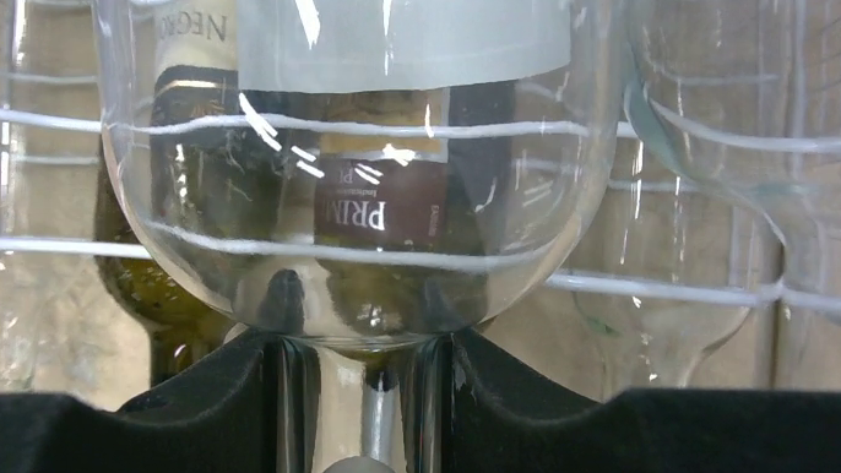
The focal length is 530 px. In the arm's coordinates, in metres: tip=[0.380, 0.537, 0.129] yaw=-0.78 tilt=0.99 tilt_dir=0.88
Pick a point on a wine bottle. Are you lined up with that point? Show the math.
Wine bottle: at (185, 326)
Going straight down, the gripper lands at: (360, 300)
Gap right in the image ≈ -0.074 m
Gap up in the image ≈ -0.010 m
Image right, in the arm's axes = (cos(yaw), sin(yaw)) = (cos(-0.78), sin(-0.78)) = (0.711, -0.703)
Image up, in the arm's axes = (-sin(yaw), cos(yaw)) = (0.703, 0.711)
Move = gap right × image right + gap up × image up = -0.074 × (0.711, -0.703) + (-0.010) × (0.703, 0.711) = (-0.060, 0.045) m
New position = tip + move = (0.380, 0.537) + (-0.060, 0.045) = (0.320, 0.582) m
Length of the move = √((-0.060)² + 0.045²) = 0.075 m
Lined up (within 0.02 m)? 0.075 ≥ 0.02, so no
